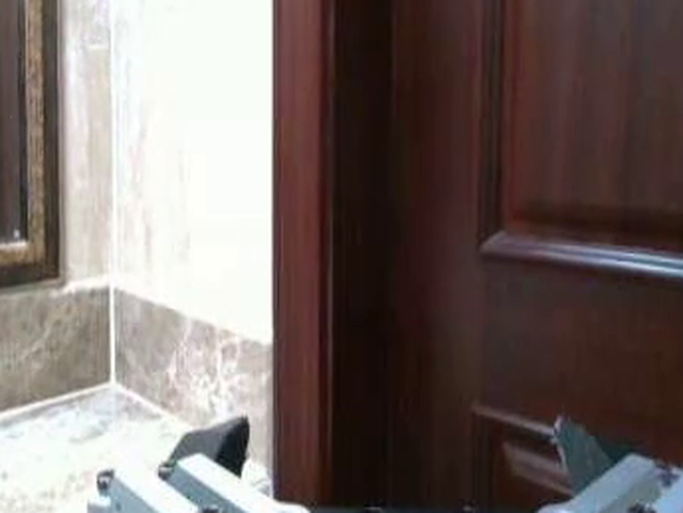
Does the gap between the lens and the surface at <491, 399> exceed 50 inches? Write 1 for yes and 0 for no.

0

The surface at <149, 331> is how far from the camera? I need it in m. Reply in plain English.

The surface at <149, 331> has a depth from the camera of 0.893 meters.

